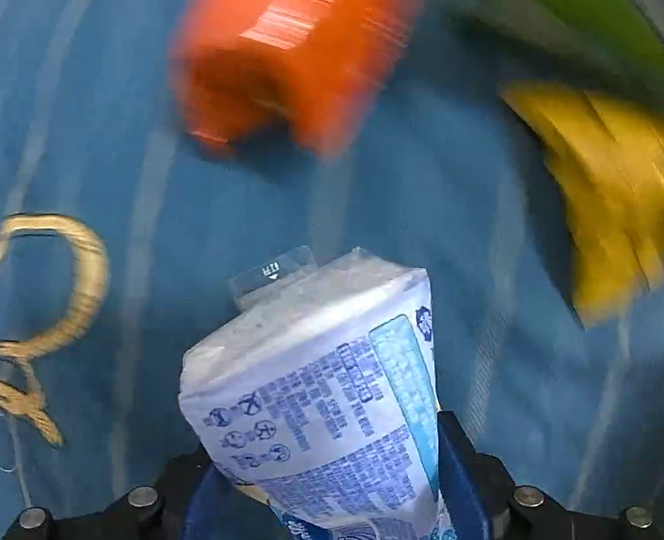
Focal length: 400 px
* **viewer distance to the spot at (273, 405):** 74 millimetres
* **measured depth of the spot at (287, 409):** 74 millimetres
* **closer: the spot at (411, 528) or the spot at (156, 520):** The spot at (156, 520)
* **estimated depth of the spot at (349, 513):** 83 millimetres
